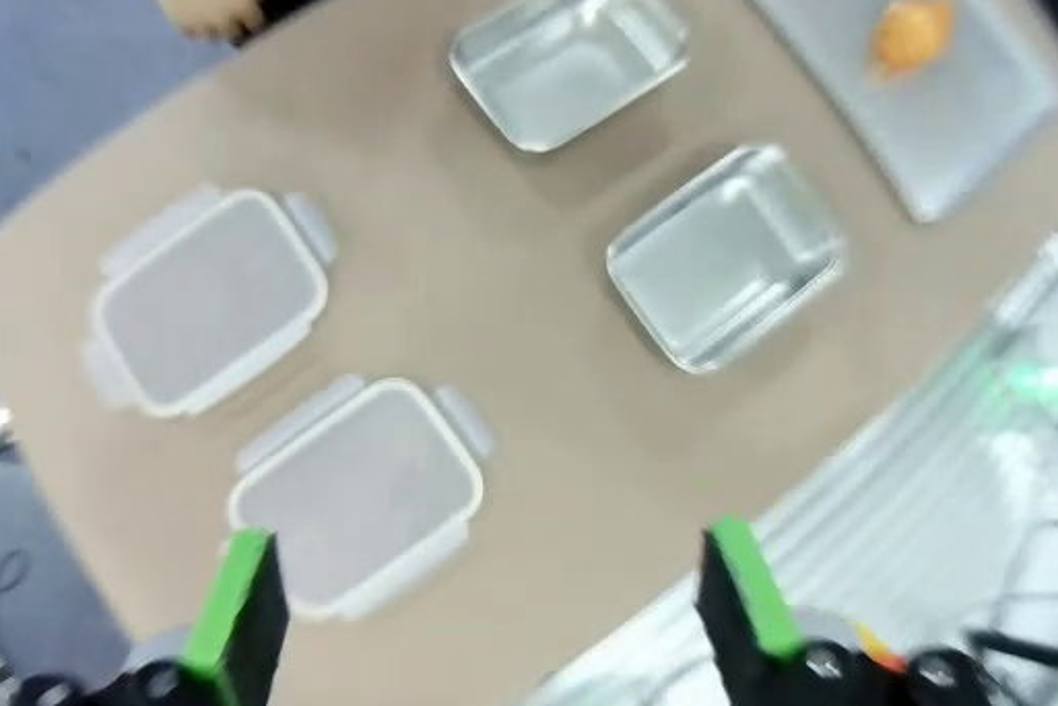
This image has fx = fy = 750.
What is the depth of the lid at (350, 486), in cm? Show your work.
True size ≈ 16.1 cm
Endpoints: (297, 413), (416, 577)
Size in the image = √((416 − 297)² + (577 − 413)²) = 203 px
Depth = focal length × true size / size in the image = 750 × 16.1 / 203 = 59.5 cm
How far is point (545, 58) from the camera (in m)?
0.64
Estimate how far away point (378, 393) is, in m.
0.59
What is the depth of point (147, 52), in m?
1.52
